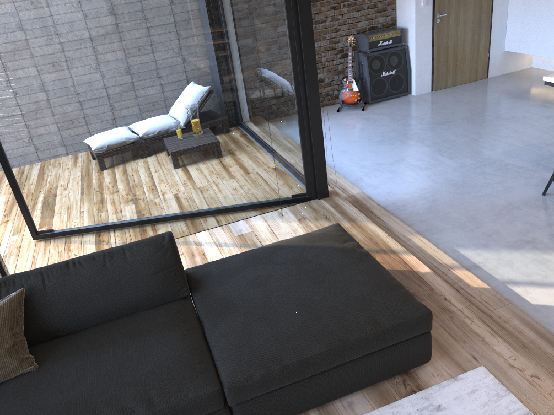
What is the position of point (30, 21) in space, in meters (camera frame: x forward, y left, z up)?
(3.46, 1.74, 1.31)

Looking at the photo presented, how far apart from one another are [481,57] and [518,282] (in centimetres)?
512

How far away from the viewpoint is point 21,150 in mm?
3880

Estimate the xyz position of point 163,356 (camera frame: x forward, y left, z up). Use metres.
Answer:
(2.16, 0.50, -0.66)

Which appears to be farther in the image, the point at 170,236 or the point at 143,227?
the point at 143,227

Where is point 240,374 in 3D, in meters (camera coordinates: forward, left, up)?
(2.05, 0.15, -0.70)

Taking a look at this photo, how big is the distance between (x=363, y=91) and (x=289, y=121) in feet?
11.7

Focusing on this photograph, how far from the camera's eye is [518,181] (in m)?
4.40

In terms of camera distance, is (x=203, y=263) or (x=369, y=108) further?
(x=369, y=108)

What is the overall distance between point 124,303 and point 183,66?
1955 mm

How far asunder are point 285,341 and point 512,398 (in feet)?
3.42

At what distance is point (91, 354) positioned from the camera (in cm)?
223

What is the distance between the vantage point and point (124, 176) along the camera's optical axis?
4.02 meters

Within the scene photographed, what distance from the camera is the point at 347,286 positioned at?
2.42m

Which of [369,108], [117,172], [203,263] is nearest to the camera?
[203,263]

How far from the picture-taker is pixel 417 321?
222 centimetres

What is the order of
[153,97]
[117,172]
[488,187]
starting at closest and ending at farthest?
[153,97]
[117,172]
[488,187]

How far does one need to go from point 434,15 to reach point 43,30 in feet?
17.1

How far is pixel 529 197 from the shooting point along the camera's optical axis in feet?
13.5

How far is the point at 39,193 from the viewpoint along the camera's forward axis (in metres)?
4.05

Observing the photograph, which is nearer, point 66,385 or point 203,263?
point 66,385

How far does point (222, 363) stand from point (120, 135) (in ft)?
7.76

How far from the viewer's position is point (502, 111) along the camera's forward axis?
6.07m
